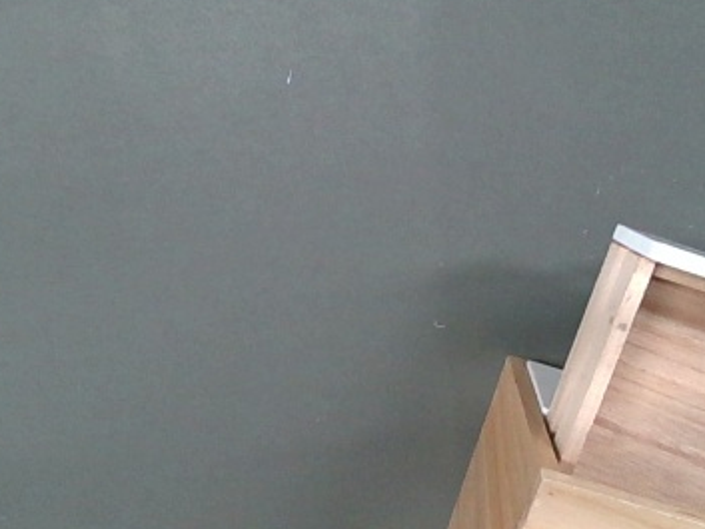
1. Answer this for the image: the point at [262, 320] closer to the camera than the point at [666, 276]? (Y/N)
N
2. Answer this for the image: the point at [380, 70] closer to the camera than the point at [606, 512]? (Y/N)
N
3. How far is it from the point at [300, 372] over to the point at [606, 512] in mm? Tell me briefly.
Straight-line distance, the point at [300, 372] to the point at [606, 512]: 281 millimeters.
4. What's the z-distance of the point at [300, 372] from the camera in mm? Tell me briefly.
The depth of the point at [300, 372] is 588 millimeters.
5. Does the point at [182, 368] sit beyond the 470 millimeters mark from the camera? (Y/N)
Y
